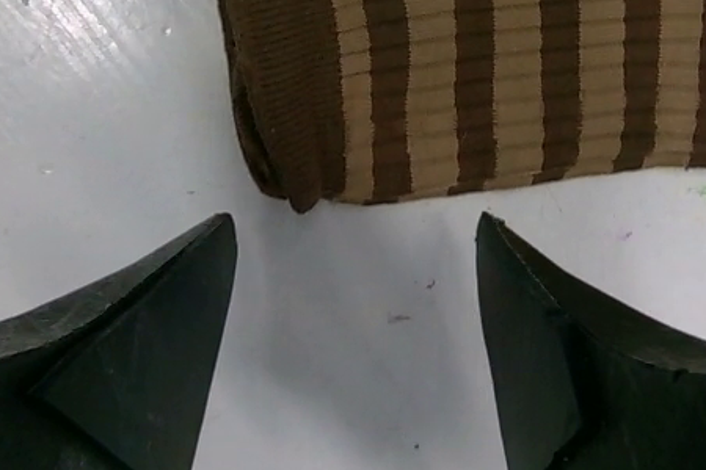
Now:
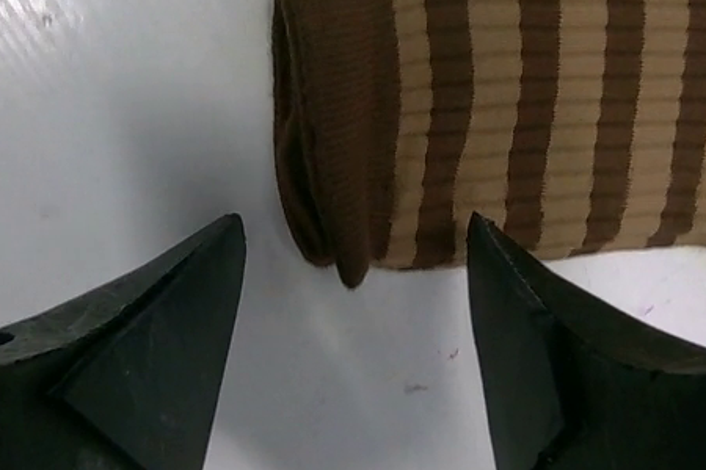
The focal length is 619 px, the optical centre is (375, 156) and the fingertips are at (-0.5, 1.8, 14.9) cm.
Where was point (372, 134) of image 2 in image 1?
[313, 75]
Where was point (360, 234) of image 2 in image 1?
[310, 168]
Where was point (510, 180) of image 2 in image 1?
[459, 111]
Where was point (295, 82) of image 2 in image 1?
[234, 30]
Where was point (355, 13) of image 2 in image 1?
out of view
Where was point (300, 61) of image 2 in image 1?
[232, 11]
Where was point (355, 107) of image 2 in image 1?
[292, 49]
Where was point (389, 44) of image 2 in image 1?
out of view
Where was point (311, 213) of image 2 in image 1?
[260, 149]
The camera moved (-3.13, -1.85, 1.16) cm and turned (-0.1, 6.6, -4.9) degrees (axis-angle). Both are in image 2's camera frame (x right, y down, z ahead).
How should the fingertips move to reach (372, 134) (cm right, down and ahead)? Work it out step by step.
Same point in image 1: (313, 75)
Lens distortion: small
Without the rotation = (313, 75) rotated by (0.1, -6.6, 4.9) degrees = (247, 64)
Parallax in x = 247 - 372 = -125 px
Pixels from centre = 247 - 375 = -128 px
Depth = (focal length × move right - pixels from centre × move ahead) / parallax = (619 × (-3.13) - (-128) × 1.16) / (-125) = (-1937.47 - (-148.48)) / (-125) = -1788.99 / (-125) = 14.3 cm
Right of the camera = (x - centre x) × depth / focal length = (372 - 375) × 14.3 / 619 = -0.1 cm
Down from the camera = (y - centre y) × depth / focal length = (134 - 156) × 14.3 / 619 = -0.5 cm
From the fingertips = (right, down, depth) - fingertips = (-0.1, -0.5, 14.3) - (-0.5, 1.8, 14.9) = (0.4, -2.3, -0.6) cm
Would the fingertips close on that exact spot? no
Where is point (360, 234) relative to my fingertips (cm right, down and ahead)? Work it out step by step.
Same point in image 1: (310, 168)
Lens distortion: small
Without the rotation = (310, 168) rotated by (0.1, -6.6, 4.9) degrees = (236, 158)
Parallax in x = 236 - 360 = -124 px
Pixels from centre = 236 - 375 = -139 px
Depth = (focal length × move right - pixels from centre × move ahead) / parallax = (619 × (-3.13) - (-139) × 1.16) / (-124) = (-1937.47 - (-161.24)) / (-124) = -1776.23 / (-124) = 14.3 cm
Right of the camera = (x - centre x) × depth / focal length = (360 - 375) × 14.3 / 619 = -0.3 cm
Down from the camera = (y - centre y) × depth / focal length = (234 - 156) × 14.3 / 619 = 1.8 cm
From the fingertips = (right, down, depth) - fingertips = (-0.3, 1.8, 14.3) - (-0.5, 1.8, 14.9) = (0.2, 0.0, -0.6) cm
Would the fingertips close on that exact spot? yes
